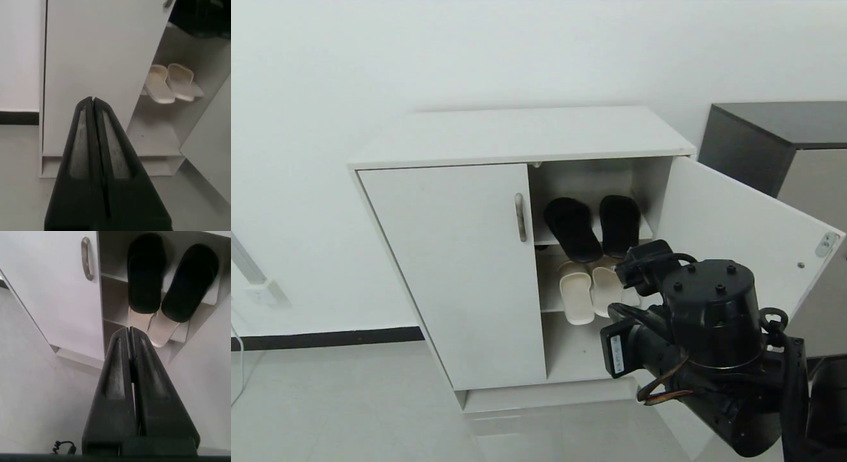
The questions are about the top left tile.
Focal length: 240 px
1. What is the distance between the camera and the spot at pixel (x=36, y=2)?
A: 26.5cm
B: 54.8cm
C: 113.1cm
B
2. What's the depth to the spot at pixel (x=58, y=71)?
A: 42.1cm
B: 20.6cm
A
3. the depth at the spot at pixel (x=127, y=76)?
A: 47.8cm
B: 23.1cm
A
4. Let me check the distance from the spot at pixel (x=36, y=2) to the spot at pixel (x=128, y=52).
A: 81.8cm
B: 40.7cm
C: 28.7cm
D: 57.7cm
C
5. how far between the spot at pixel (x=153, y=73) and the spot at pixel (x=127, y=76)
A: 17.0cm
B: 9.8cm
A
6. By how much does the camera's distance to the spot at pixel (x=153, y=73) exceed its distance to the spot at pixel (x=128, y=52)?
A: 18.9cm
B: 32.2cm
A
